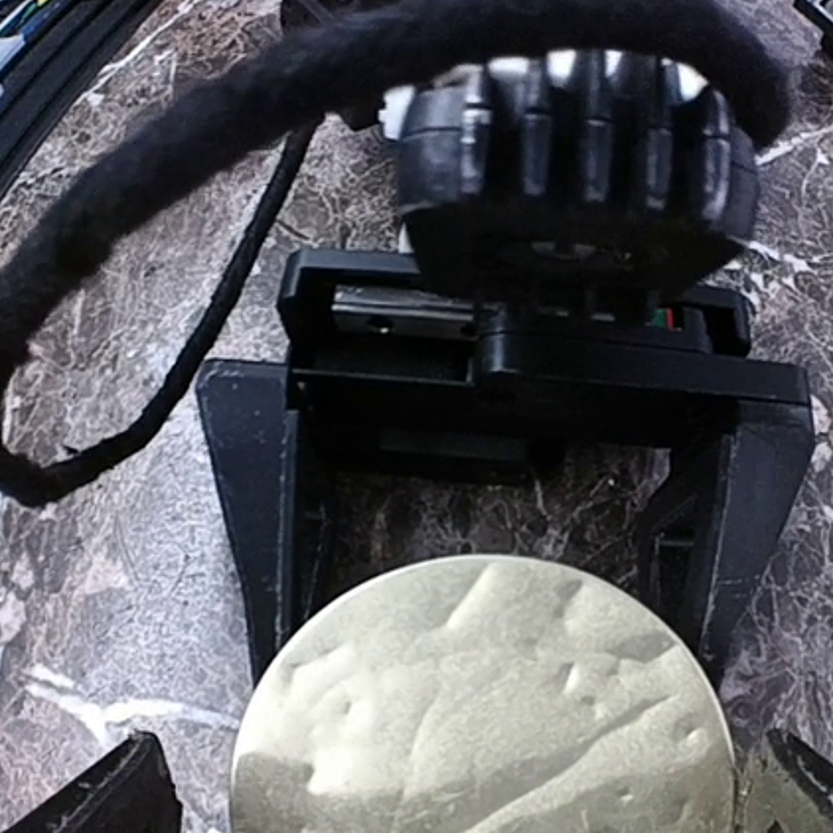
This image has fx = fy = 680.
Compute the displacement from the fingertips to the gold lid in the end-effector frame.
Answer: 0.004m to the right, 0.004m up and 0.006m forward.
